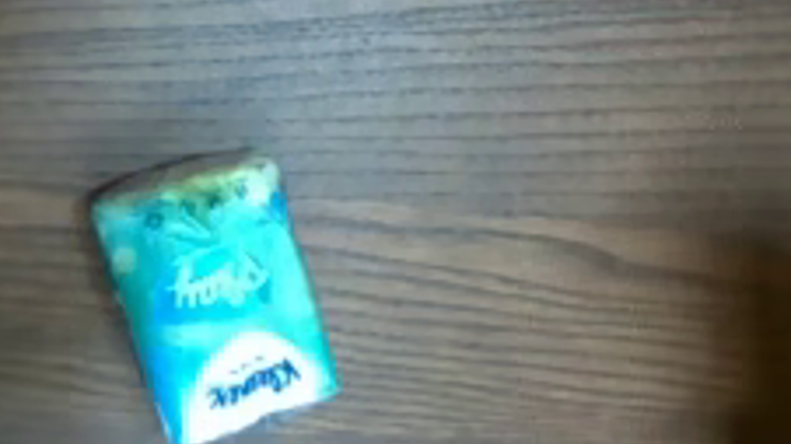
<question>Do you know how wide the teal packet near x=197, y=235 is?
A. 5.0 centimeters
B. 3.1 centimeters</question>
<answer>A</answer>
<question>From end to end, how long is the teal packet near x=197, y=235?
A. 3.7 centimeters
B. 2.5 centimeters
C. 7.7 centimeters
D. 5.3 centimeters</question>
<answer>C</answer>
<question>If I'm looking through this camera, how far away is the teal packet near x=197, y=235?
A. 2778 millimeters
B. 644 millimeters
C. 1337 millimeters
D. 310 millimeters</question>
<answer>D</answer>
